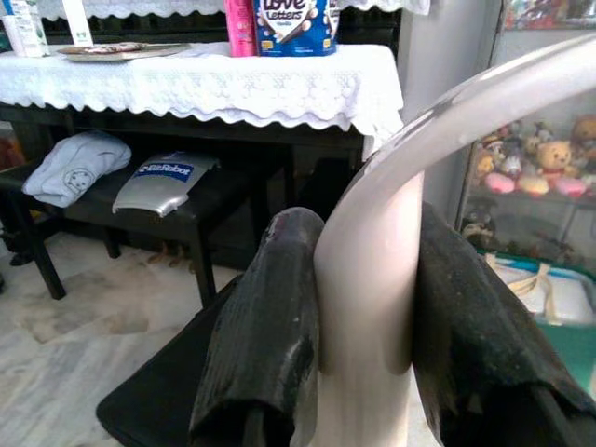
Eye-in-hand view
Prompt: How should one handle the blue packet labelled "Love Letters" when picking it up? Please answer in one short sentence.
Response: Grasp it gently to avoid crushing its contents.

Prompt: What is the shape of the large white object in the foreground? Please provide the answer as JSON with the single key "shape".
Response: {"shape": "long and curved"}

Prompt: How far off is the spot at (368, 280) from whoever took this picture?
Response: Roughly 64 mm

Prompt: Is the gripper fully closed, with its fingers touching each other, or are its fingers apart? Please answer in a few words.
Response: Its fingers are apart.

